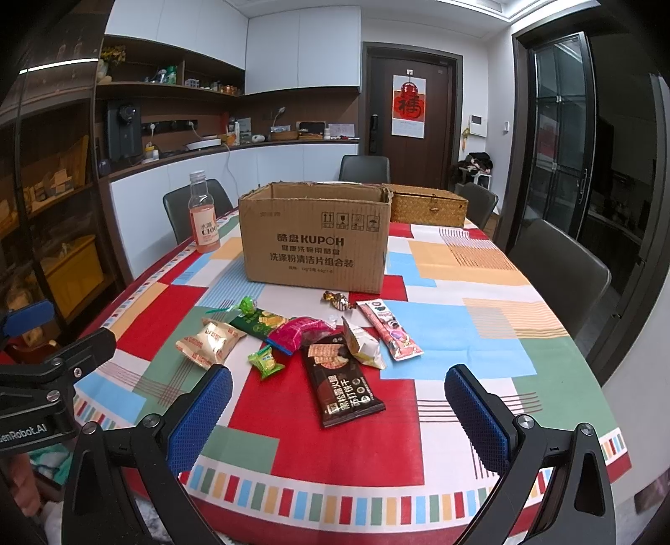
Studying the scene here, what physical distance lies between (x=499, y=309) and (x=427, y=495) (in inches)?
13.24

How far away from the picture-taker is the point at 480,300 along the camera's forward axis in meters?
0.410

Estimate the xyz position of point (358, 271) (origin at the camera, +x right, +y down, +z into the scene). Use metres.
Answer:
(0.030, -0.026, 0.396)

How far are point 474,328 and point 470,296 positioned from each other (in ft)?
0.301

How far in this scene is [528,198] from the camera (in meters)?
1.527

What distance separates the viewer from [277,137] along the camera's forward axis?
2.010 meters

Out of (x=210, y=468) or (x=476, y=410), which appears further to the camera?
(x=210, y=468)

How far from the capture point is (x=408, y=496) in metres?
0.161

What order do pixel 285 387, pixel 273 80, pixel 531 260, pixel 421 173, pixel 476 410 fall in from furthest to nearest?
1. pixel 421 173
2. pixel 273 80
3. pixel 531 260
4. pixel 285 387
5. pixel 476 410

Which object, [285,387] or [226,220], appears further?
[226,220]

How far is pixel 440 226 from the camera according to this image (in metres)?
0.741

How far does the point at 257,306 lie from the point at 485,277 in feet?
1.466

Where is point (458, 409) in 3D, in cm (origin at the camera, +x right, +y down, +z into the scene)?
(4.9, 5.0, 9.0)

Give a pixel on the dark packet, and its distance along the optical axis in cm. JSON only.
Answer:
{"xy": [341, 382], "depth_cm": 25.4}

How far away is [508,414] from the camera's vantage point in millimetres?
65

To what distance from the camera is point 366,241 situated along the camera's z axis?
36.6 cm

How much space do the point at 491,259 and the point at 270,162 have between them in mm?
2074

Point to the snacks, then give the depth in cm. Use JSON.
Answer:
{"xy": [293, 340], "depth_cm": 27.1}

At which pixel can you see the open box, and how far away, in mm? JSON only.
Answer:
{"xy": [314, 247], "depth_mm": 385}

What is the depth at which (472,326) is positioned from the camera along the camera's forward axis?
0.351 meters
